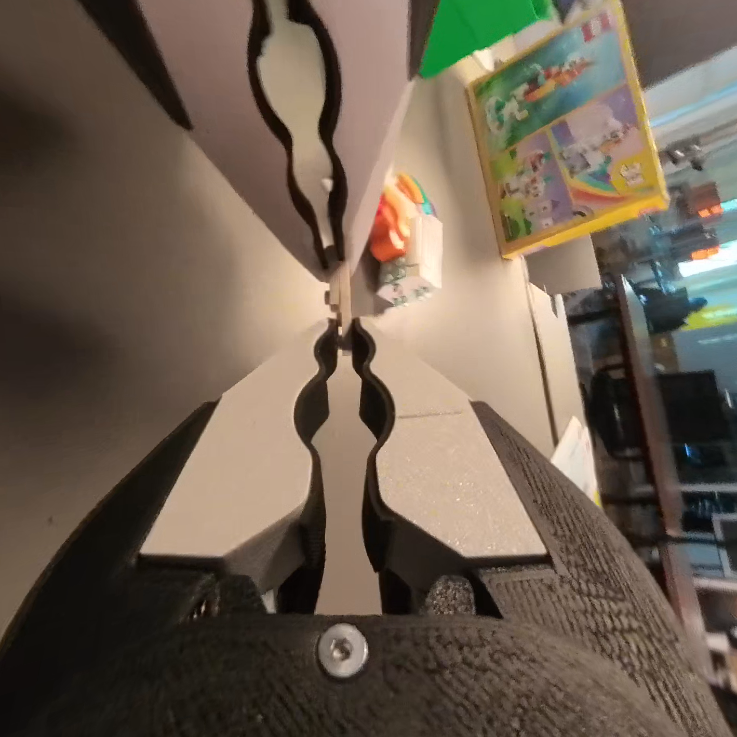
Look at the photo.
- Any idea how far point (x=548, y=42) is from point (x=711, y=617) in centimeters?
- approx. 516.1 cm
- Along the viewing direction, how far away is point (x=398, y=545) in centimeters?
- approx. 7.1 cm
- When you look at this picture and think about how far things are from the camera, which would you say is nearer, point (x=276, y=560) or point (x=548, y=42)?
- point (x=276, y=560)
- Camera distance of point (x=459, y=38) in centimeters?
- approx. 32.8 cm
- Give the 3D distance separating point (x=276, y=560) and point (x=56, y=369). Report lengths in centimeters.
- approx. 9.2 cm
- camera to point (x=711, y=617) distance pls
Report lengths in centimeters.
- approx. 391.9 cm
